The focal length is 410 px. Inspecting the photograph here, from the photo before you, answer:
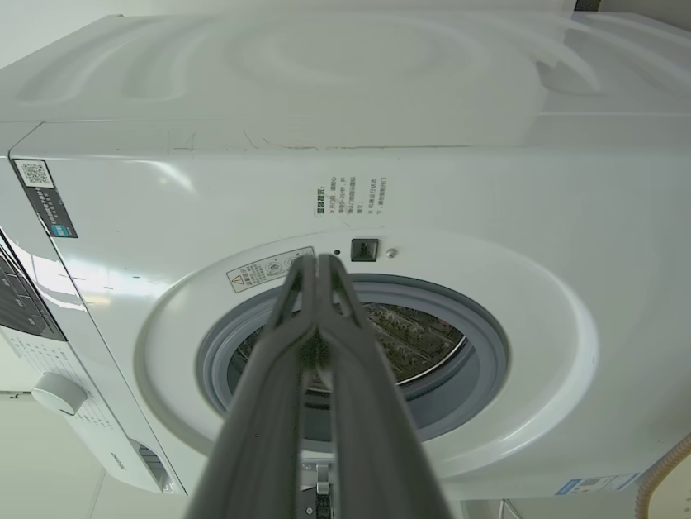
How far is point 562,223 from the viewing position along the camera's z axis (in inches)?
12.12

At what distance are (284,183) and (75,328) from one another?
26.0 centimetres

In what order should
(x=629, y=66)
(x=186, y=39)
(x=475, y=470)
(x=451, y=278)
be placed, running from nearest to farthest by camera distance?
(x=451, y=278) < (x=629, y=66) < (x=186, y=39) < (x=475, y=470)

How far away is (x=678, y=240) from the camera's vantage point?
0.327 meters

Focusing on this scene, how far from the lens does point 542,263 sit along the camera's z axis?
332 millimetres

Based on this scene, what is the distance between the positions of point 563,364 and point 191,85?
47.5 cm

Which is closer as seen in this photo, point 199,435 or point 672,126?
point 672,126

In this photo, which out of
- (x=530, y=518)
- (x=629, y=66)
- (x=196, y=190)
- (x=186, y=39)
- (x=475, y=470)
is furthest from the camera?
(x=530, y=518)

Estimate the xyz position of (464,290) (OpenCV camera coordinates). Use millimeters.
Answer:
(108, 27, 381)

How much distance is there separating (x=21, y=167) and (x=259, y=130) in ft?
0.537

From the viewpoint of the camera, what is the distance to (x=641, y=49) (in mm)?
488

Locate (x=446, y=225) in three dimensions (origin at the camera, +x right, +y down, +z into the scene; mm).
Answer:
(73, -25, 302)

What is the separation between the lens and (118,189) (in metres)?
0.268

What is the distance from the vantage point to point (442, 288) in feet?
1.243

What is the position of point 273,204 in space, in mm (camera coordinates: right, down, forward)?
(-50, -39, 282)

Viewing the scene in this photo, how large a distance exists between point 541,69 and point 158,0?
2.238 feet

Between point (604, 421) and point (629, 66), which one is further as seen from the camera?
point (604, 421)

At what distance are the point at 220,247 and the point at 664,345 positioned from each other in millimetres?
433

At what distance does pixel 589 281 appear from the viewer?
349 mm

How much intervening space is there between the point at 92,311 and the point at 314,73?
30.3 centimetres

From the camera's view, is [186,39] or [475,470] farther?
[475,470]

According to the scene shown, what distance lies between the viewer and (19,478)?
3.799ft

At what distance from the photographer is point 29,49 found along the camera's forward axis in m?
0.731
